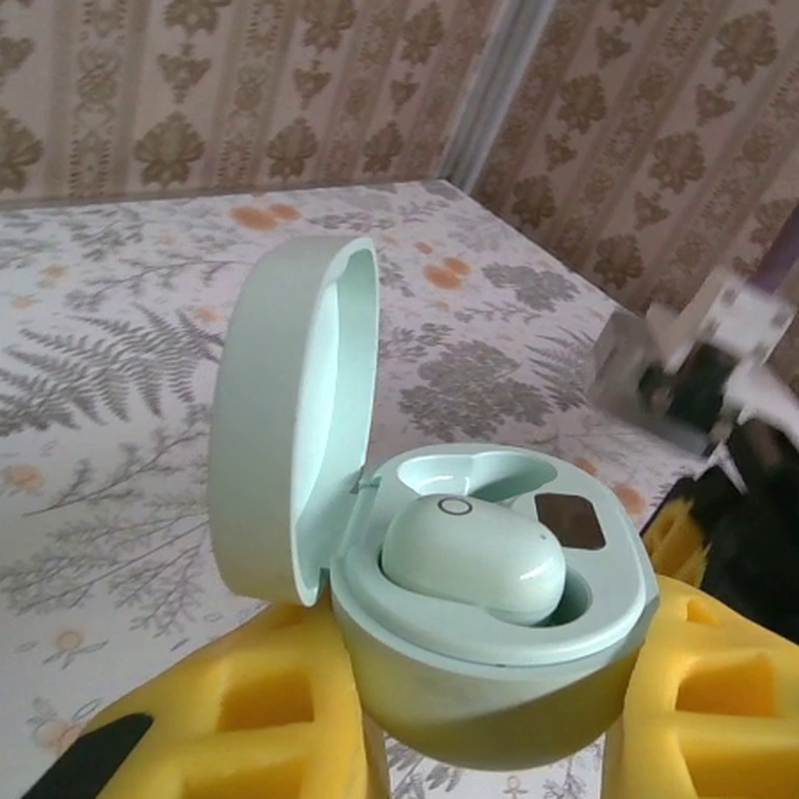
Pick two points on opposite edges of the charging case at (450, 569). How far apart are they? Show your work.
True size: about 5.6 cm
Edge pixels: (228, 340), (604, 729)
Size in the image = sqrt((604 - 228)^2 + (729 - 340)^2) = 541 px
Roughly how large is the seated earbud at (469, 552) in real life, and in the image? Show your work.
True size: about 2.0 cm
Edge pixels: (390, 528), (562, 582)
Size in the image = sqrt((562 - 390)^2 + (582 - 528)^2) = 180 px
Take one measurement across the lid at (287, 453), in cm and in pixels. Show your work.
True size: about 3.9 cm
Edge pixels: (269, 598), (314, 239)
Size in the image = sqrt((314 - 269)^2 + (598 - 239)^2) = 362 px
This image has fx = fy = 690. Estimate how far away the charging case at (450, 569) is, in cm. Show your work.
Distance from the camera = focal length * true size / size in the image = 690 * 5.6 / 541 = 7.1 cm
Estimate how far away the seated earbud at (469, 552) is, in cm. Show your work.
Distance from the camera = focal length * true size / size in the image = 690 * 2.0 / 180 = 7.7 cm
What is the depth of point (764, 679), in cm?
6.8
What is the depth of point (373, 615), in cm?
7.2
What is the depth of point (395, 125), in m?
0.816
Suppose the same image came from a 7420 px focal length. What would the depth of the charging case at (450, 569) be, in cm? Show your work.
Distance from the camera = focal length * true size / size in the image = 7420 * 5.6 / 541 = 76.8 cm
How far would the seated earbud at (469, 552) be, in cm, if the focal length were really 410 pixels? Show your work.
Distance from the camera = focal length * true size / size in the image = 410 * 2.0 / 180 = 4.6 cm
